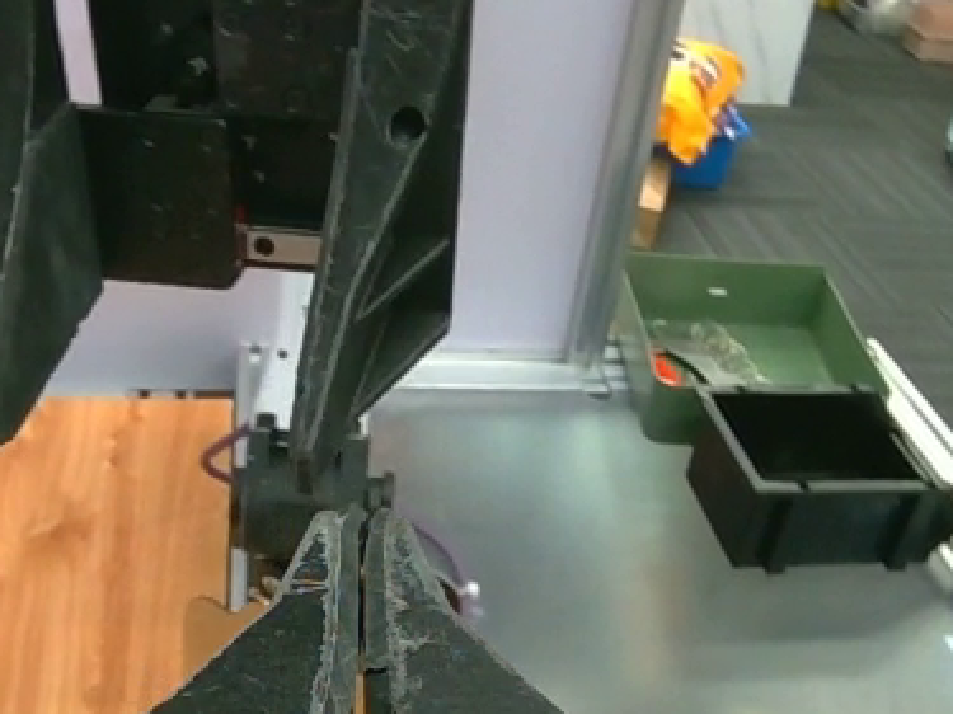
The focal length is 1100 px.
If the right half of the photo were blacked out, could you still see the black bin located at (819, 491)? no
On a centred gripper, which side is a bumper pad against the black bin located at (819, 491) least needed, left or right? left
